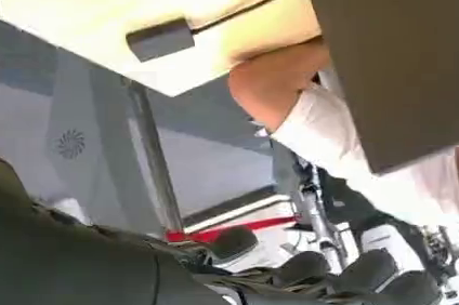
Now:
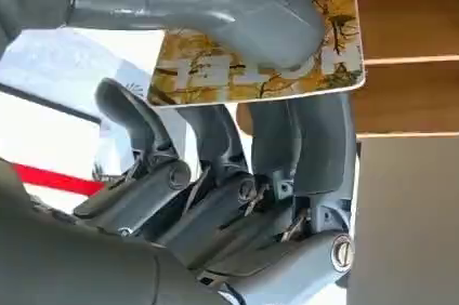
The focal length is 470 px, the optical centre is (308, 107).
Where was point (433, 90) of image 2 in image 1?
out of view
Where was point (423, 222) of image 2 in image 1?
[391, 68]
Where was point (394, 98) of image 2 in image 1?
out of view
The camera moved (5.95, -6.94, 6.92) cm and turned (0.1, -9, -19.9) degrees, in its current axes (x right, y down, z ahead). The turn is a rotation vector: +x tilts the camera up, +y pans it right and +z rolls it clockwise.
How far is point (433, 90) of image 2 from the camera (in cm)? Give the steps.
Same point in image 1: out of view, so can't triangulate
Depth ≈ 16.8 cm
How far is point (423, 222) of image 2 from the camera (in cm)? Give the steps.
Same point in image 1: (391, 68)
Lens distortion: small
Corrected for the turn = (391, 68) rotated by (-0.1, 9, 19.9) degrees = (477, 112)
Parallax in y = 112 - 222 = -110 px
Pixels from centre = 112 - 107 = 5 px
Depth = (focal length * move down - pixels from centre * move ahead) / parallax = (470 * (-6.94) - 5 * 6.92) / (-110) = (-3261.8 - 34.6) / (-110) = -3296.4 / (-110) = 30.0 cm
